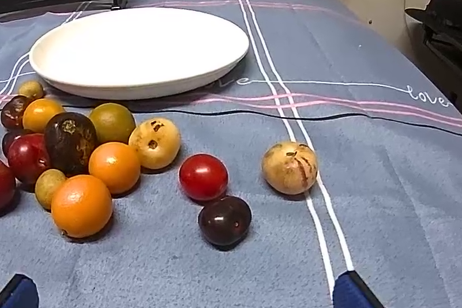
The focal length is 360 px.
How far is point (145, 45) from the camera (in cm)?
43.7
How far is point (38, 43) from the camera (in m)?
0.39
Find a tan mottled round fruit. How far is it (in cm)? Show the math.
Position in the image: (157, 140)
Endpoints: (144, 121), (169, 163)
Apparent size = √((169 - 144)² + (163 - 121)²) = 49 px
Physical size ≈ 3.6 cm
Distance = focal length × physical size / apparent size = 360 × 3.6 / 49 = 26.4 cm
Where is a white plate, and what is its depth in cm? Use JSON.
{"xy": [145, 52], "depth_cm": 41.8}
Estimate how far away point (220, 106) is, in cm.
32.0
